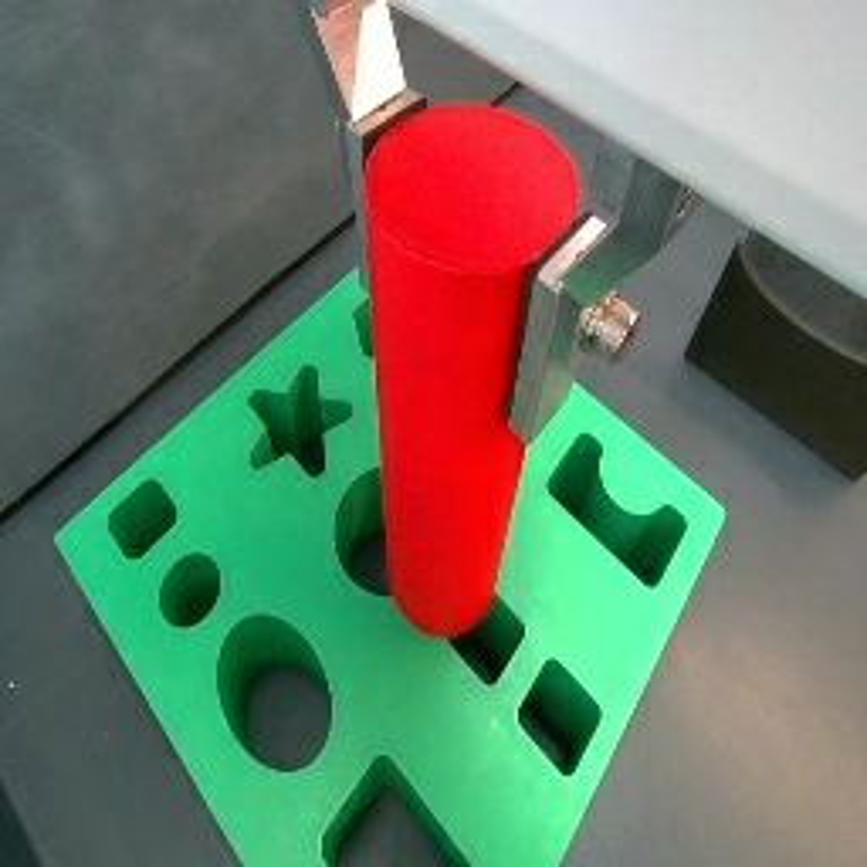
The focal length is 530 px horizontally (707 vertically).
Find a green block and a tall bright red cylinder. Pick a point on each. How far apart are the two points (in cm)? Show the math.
Green block: at (221, 557), depth ≈ 24.2 cm
Tall bright red cylinder: at (462, 201), depth ≈ 11.8 cm
Offset in the image plane ≈ 12.9 cm
Depth offset = 24.2 − 11.8 = 12.4 cm
Distance = √(offset in the image plane² + depth offset²) = √(12.9² + 12.4²) = 17.9 cm
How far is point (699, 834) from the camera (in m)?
0.240
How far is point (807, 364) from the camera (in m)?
0.320
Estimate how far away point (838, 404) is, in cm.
31.9
